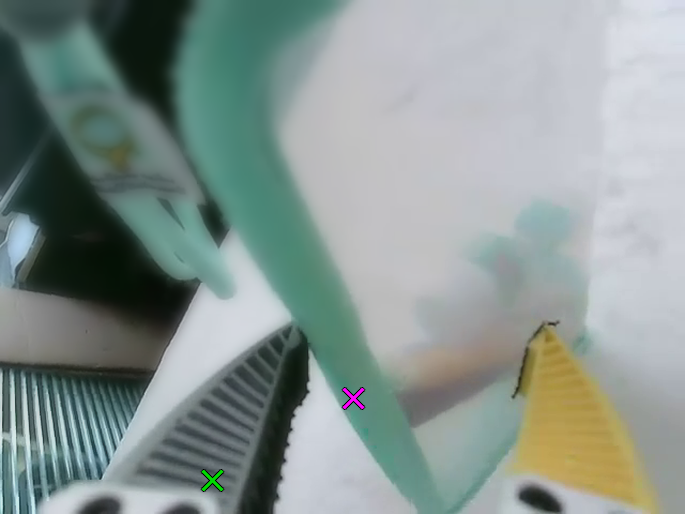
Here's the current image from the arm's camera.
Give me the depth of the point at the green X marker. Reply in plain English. Relative to the camera, the point at the green X marker sits at a depth of 8.1 cm.
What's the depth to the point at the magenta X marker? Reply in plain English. The image puts the point at the magenta X marker at a depth of 11.3 cm.
